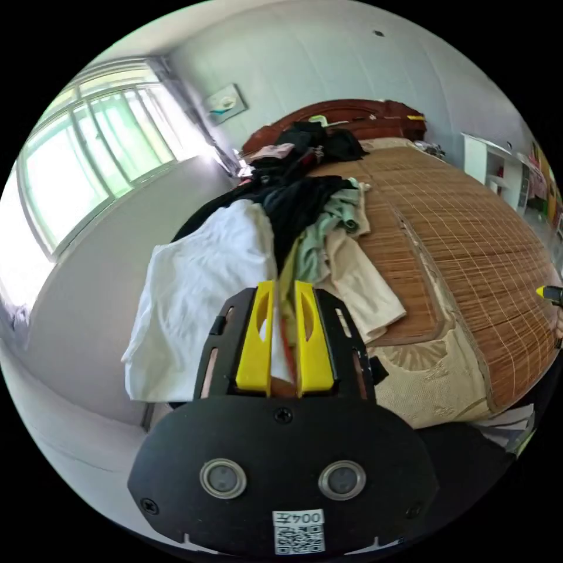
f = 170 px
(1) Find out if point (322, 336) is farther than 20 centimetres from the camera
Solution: no
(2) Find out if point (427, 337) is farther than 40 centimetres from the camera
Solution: no
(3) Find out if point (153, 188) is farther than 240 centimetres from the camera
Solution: no
